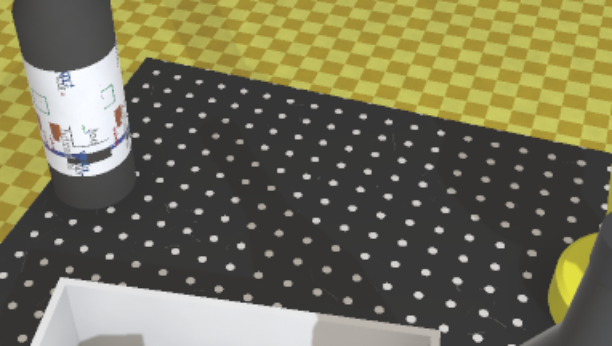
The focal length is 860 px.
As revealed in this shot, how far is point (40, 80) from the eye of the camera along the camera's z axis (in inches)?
25.72

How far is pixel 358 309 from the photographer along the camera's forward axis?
675mm

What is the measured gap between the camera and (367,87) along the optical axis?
2.029 metres

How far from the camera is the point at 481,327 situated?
668mm

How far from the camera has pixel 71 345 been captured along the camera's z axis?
0.613m

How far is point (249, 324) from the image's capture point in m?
0.587

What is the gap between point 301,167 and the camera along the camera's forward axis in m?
0.792

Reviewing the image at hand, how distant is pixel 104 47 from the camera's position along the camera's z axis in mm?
653
